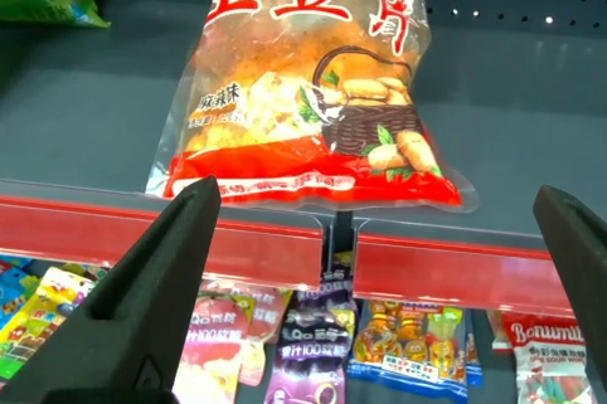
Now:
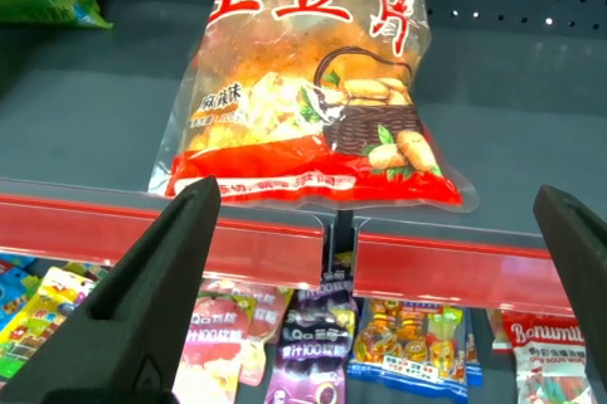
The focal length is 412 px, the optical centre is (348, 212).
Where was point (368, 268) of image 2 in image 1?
[367, 269]
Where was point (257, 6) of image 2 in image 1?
[255, 5]
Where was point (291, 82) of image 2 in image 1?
[290, 82]
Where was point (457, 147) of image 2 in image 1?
[457, 147]
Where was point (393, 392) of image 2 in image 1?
[393, 391]
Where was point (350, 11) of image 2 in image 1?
[349, 10]
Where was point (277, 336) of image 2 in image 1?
[277, 336]
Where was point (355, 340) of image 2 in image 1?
[355, 340]
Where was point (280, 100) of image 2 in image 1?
[278, 100]
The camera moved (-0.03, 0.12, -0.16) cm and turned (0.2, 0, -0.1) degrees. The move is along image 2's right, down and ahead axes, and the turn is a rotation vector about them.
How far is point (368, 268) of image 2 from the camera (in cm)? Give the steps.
Match in image 1: (367, 269)
Lens distortion: small
Without the rotation = (367, 269) rotated by (-0.2, 0, 0.1) degrees = (367, 270)
Parallax in y = 270 - 268 = 2 px, too small to triangulate
Depth: about 25.3 cm
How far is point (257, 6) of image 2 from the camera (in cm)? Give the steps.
Match in image 1: (255, 5)
Lens distortion: small
Without the rotation = (255, 5) rotated by (-0.2, 0, 0.1) degrees = (256, 7)
Parallax in x = 256 - 257 = -1 px, too small to triangulate
Depth: about 25.7 cm
